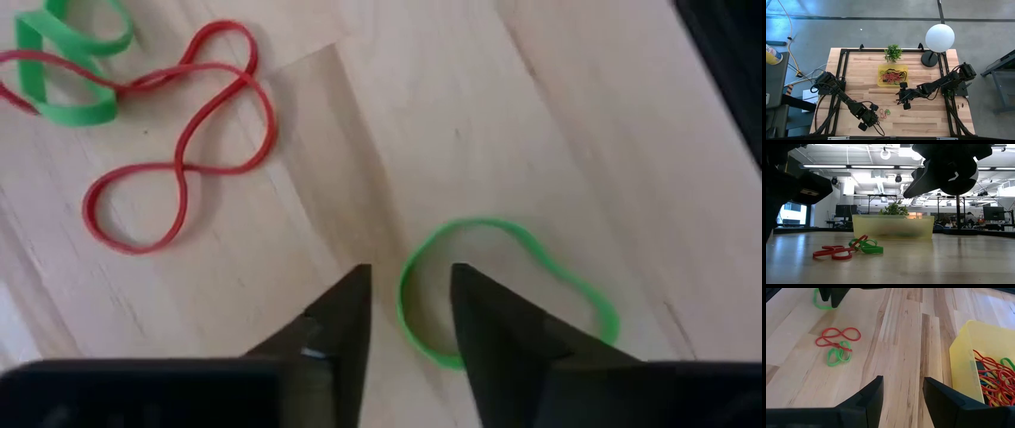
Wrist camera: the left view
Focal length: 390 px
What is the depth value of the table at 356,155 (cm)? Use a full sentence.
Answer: In camera coordinates, the table at 356,155 has a depth of 11.7 cm.
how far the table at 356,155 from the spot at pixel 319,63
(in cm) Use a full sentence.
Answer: In the real scene, the table at 356,155 and the spot at pixel 319,63 are separated by 3.0 cm, point to point.
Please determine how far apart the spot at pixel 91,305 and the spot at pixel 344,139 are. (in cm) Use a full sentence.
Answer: In the real scene, the spot at pixel 91,305 and the spot at pixel 344,139 are separated by 9.1 cm, point to point.
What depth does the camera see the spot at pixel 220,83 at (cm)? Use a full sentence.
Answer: From where the picture was taken, the spot at pixel 220,83 is about 11.7 cm away.
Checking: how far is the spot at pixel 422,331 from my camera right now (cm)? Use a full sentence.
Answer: In this image, the depth of the spot at pixel 422,331 is roughly 11.6 cm.
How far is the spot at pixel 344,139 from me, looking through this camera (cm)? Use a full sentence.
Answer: The spot at pixel 344,139 sits 11.7 cm from the camera.
